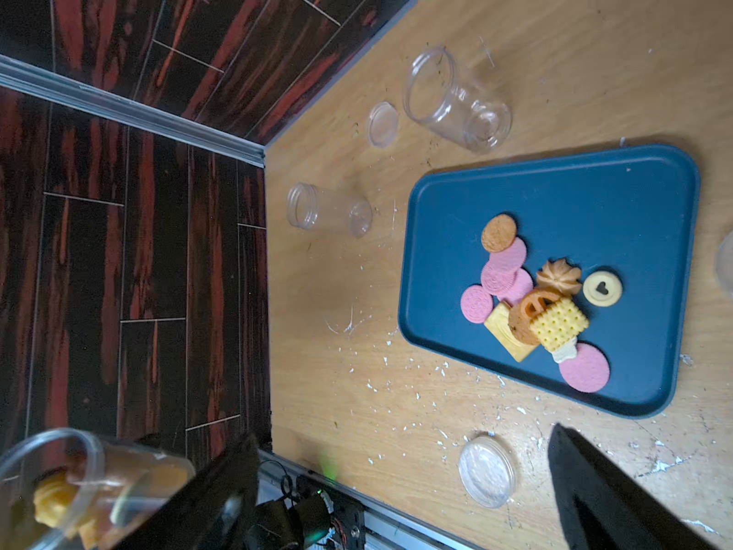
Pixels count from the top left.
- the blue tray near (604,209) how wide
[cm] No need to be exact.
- 30 centimetres
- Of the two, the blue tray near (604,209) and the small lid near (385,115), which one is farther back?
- the small lid
